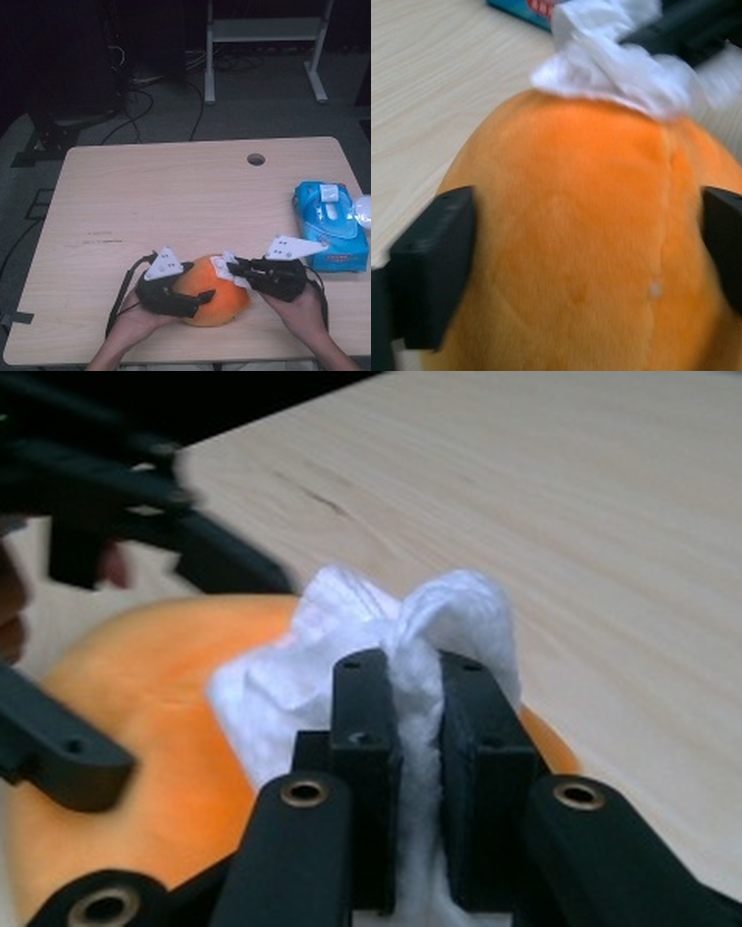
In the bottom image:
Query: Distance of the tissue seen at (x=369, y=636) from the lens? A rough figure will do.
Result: 10 centimeters
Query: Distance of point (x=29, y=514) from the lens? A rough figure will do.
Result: 16 centimeters
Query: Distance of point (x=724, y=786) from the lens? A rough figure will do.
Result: 20 centimeters
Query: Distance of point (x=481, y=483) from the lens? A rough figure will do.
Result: 38 centimeters
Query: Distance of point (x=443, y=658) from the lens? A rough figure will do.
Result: 10 centimeters
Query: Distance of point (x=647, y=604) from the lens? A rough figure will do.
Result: 27 centimeters
